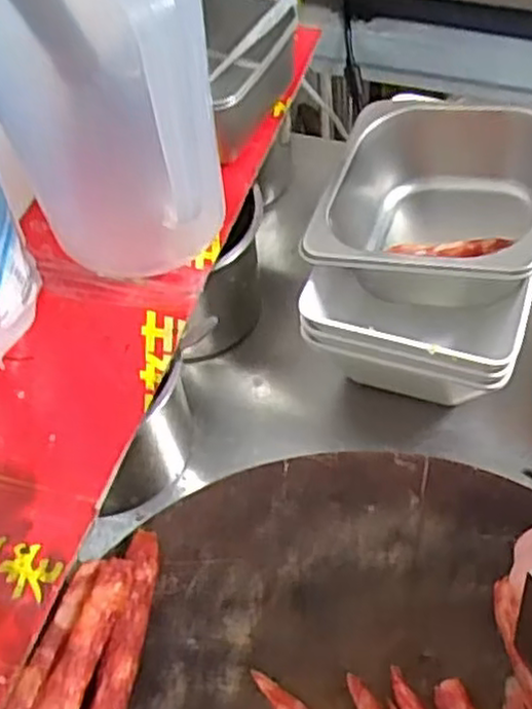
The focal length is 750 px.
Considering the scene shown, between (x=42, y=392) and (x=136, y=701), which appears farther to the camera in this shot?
(x=42, y=392)

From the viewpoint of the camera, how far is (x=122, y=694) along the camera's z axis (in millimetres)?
363

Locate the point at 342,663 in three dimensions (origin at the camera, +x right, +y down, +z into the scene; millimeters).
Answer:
(39, 160, 370)

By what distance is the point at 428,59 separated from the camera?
88.5 centimetres

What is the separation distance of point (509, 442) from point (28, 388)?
1.082 ft

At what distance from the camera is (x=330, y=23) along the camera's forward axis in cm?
90.4

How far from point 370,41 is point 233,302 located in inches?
18.07

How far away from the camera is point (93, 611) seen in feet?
1.21

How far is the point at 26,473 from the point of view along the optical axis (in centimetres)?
43.9

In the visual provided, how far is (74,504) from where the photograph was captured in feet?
1.38

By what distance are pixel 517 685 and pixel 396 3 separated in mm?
750

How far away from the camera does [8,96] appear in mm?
436

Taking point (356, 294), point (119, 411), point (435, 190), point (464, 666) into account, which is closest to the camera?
point (464, 666)

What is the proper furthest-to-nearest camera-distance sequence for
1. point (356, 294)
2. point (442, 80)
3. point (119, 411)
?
1. point (442, 80)
2. point (356, 294)
3. point (119, 411)

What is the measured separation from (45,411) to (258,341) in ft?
0.72

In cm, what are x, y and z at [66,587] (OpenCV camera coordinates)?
(-10.3, 12.3, 39.5)

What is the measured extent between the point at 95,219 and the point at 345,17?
540mm

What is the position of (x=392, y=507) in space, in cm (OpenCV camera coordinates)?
(7.4, 9.0, 42.5)

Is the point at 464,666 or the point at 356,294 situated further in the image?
the point at 356,294

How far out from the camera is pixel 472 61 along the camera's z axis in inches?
34.21

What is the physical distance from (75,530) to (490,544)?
0.23 metres

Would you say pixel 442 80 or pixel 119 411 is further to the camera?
pixel 442 80

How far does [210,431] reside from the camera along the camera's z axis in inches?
26.10
